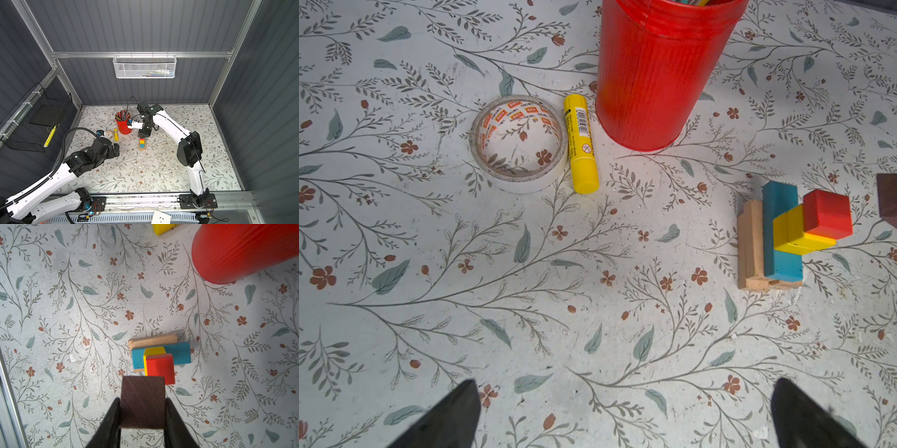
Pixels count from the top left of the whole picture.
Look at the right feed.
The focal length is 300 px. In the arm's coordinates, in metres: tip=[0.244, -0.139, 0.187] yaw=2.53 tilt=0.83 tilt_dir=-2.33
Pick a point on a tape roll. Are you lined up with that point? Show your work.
Tape roll: pixel (518, 143)
Going straight down, the gripper lands at: (590, 364)
Gap right in the picture ≈ -0.082 m
Gap up in the picture ≈ 0.202 m
Picture right, in the arm's axes = (cos(yaw), sin(yaw)) = (cos(2.53), sin(2.53)) = (-0.819, 0.574)
Picture up, in the arm's axes = (-sin(yaw), cos(yaw)) = (-0.574, -0.819)
Move = gap right * picture right + gap up * picture up = -0.082 * (-0.819, 0.574) + 0.202 * (-0.574, -0.819) = (-0.049, -0.213) m
Target = tip + move = (0.244, -0.139) + (-0.049, -0.213) = (0.195, -0.352) m
Distance to move = sqrt((-0.049)^2 + (-0.213)^2) = 0.219 m
Lined up (within 0.02 m)? 0.219 >= 0.02, so no
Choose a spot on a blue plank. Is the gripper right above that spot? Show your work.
Blue plank: pixel (782, 268)
Going straight down, the gripper lands at: (590, 364)
Gap right in the picture ≈ 0.169 m
Gap up in the picture ≈ 0.073 m
Picture right, in the arm's axes = (cos(yaw), sin(yaw)) = (cos(2.53), sin(2.53)) = (-0.819, 0.574)
Picture up, in the arm's axes = (-sin(yaw), cos(yaw)) = (-0.574, -0.819)
Move = gap right * picture right + gap up * picture up = 0.169 * (-0.819, 0.574) + 0.073 * (-0.574, -0.819) = (-0.180, 0.037) m
Target = tip + move = (0.244, -0.139) + (-0.180, 0.037) = (0.064, -0.102) m
Distance to move = sqrt((-0.180)^2 + 0.037^2) = 0.184 m
Lined up (within 0.02 m)? 0.184 >= 0.02, so no
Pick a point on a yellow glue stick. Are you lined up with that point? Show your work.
Yellow glue stick: pixel (581, 147)
Going straight down, the gripper lands at: (590, 364)
Gap right in the picture ≈ -0.016 m
Gap up in the picture ≈ 0.187 m
Picture right, in the arm's axes = (cos(yaw), sin(yaw)) = (cos(2.53), sin(2.53)) = (-0.819, 0.574)
Picture up, in the arm's axes = (-sin(yaw), cos(yaw)) = (-0.574, -0.819)
Move = gap right * picture right + gap up * picture up = -0.016 * (-0.819, 0.574) + 0.187 * (-0.574, -0.819) = (-0.094, -0.162) m
Target = tip + move = (0.244, -0.139) + (-0.094, -0.162) = (0.150, -0.301) m
Distance to move = sqrt((-0.094)^2 + (-0.162)^2) = 0.187 m
Lined up (within 0.02 m)? 0.187 >= 0.02, so no
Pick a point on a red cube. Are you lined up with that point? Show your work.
Red cube: pixel (827, 213)
Going straight down, the gripper lands at: (590, 364)
Gap right in the picture ≈ 0.173 m
Gap up in the picture ≈ 0.102 m
Picture right, in the arm's axes = (cos(yaw), sin(yaw)) = (cos(2.53), sin(2.53)) = (-0.819, 0.574)
Picture up, in the arm's axes = (-sin(yaw), cos(yaw)) = (-0.574, -0.819)
Move = gap right * picture right + gap up * picture up = 0.173 * (-0.819, 0.574) + 0.102 * (-0.574, -0.819) = (-0.200, 0.016) m
Target = tip + move = (0.244, -0.139) + (-0.200, 0.016) = (0.044, -0.123) m
Distance to move = sqrt((-0.200)^2 + 0.016^2) = 0.201 m
Lined up (within 0.02 m)? 0.201 >= 0.02, so no
